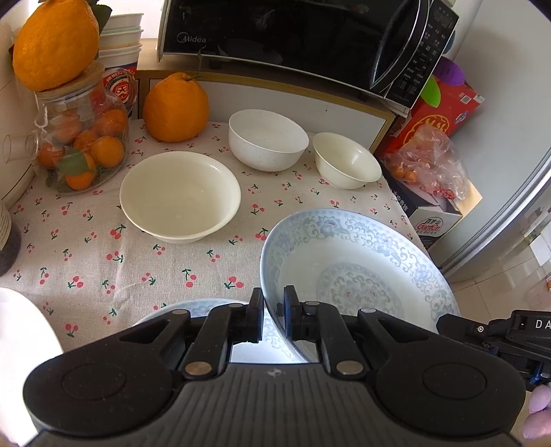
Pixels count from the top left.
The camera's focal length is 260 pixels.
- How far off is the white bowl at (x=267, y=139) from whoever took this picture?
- 369 millimetres
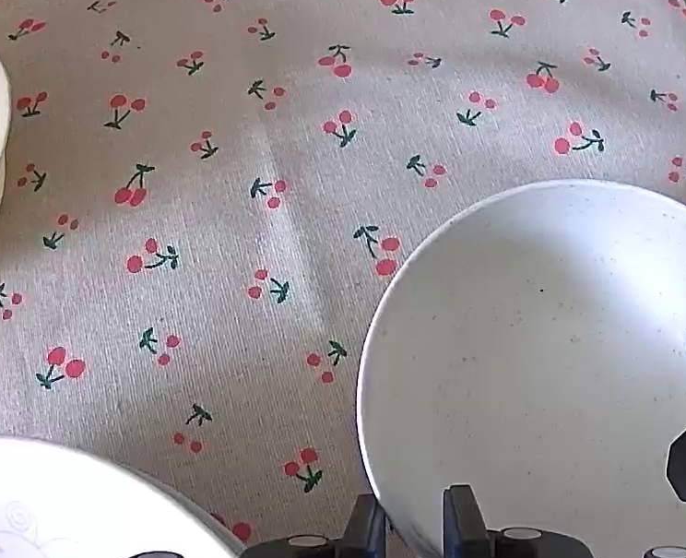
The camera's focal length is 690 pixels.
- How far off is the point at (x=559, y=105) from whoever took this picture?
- 233 millimetres
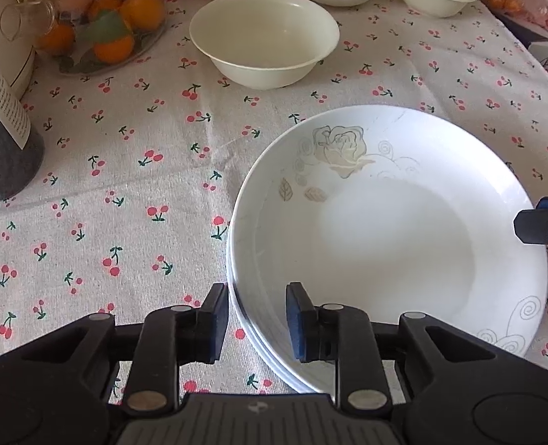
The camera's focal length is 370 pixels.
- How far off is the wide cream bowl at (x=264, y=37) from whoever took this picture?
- 301 millimetres
